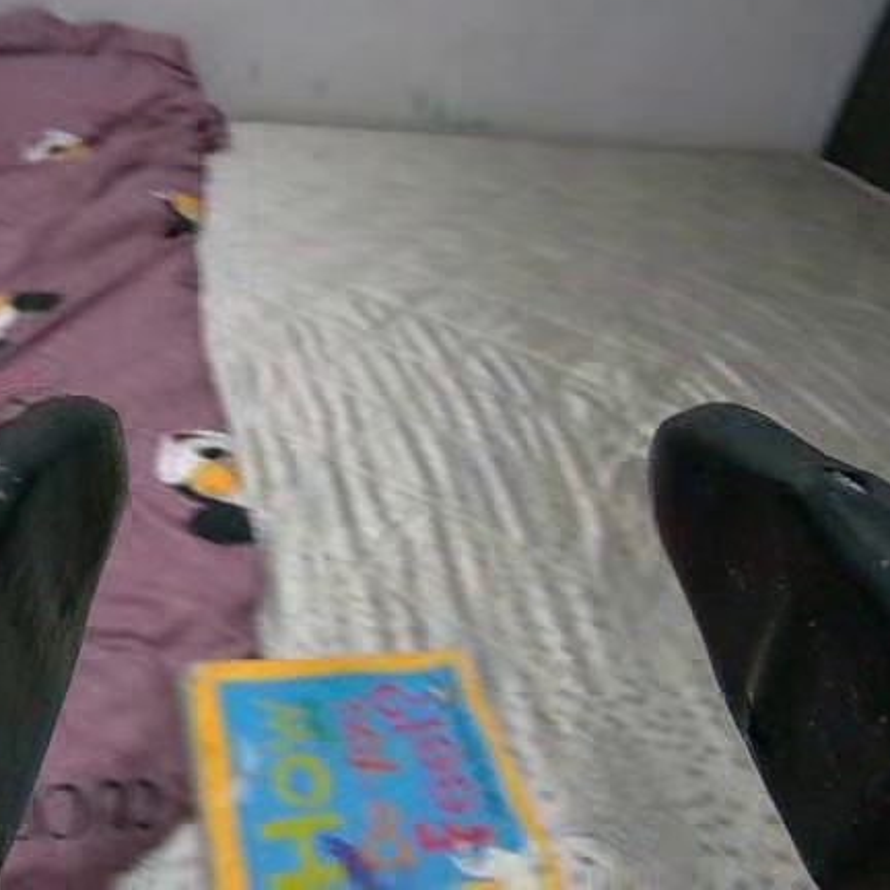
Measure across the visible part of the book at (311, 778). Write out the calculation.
Real span ≈ 18.0 cm
Opposite edges: (196, 784), (511, 769)
Apparent span = √((511 − 196)² + (784 − 769)²) = 315 px
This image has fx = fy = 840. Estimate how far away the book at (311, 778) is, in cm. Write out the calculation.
Depth = focal length × real span ÷ apparent span = 840 × 18.0 ÷ 315 = 48.0 cm
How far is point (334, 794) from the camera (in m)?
0.444
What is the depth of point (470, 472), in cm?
70.8
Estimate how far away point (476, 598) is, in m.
0.595
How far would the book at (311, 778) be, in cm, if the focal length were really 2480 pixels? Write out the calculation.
Depth = focal length × real span ÷ apparent span = 2480 × 18.0 ÷ 315 = 141.7 cm
